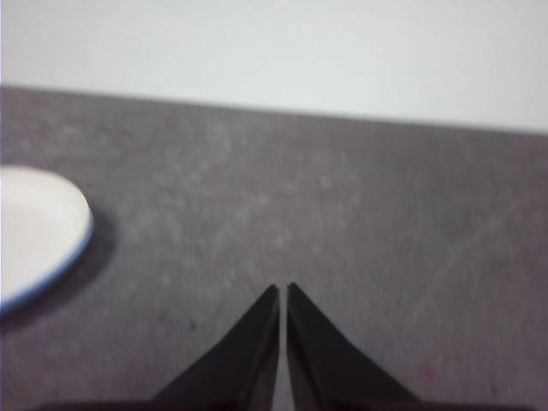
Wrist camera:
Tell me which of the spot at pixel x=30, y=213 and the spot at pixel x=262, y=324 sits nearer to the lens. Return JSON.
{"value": "spot at pixel x=262, y=324"}
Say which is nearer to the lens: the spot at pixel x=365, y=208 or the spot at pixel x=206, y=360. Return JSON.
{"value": "spot at pixel x=206, y=360"}
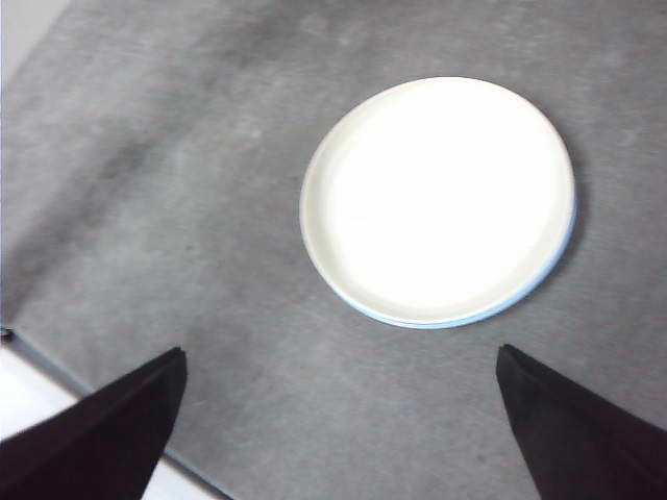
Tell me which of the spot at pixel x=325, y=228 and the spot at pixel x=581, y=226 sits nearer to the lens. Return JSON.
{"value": "spot at pixel x=581, y=226"}
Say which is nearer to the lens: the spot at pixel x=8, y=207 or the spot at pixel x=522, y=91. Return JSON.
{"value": "spot at pixel x=522, y=91"}
